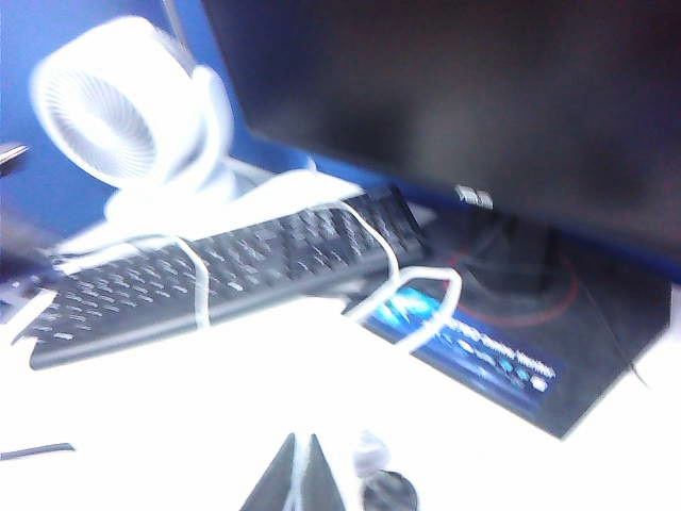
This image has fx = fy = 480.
Q1. Let's figure out how wide the white fan is. Report lengths in centimeters. Roughly is fine.
A1. 23 centimetres.

Q2. What distance separates the white fan located at (126, 103) from the keyboard located at (126, 302) (centimeters)? Roughly is fine.
A2. 28 centimetres.

Q3. Of the keyboard and the white fan, which lies nearer to the camera?
A3. The keyboard.

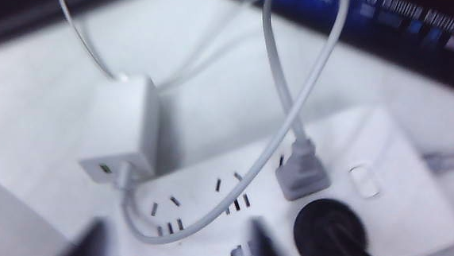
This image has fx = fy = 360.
Q4. Let's figure out how wide the charger located at (121, 131) is. Report lengths in centimeters. Roughly is fine.
A4. 5 centimetres.

